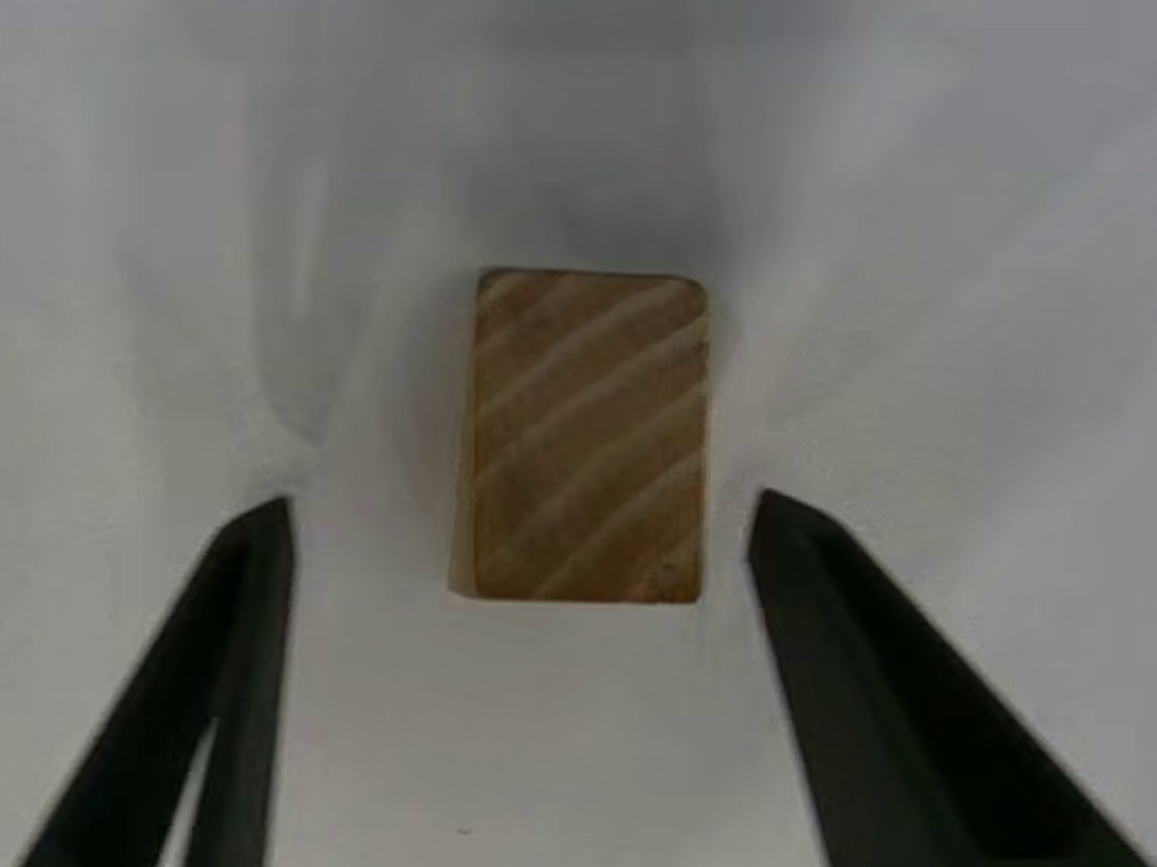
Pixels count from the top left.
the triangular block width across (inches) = 1.0
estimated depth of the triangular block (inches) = 4.5
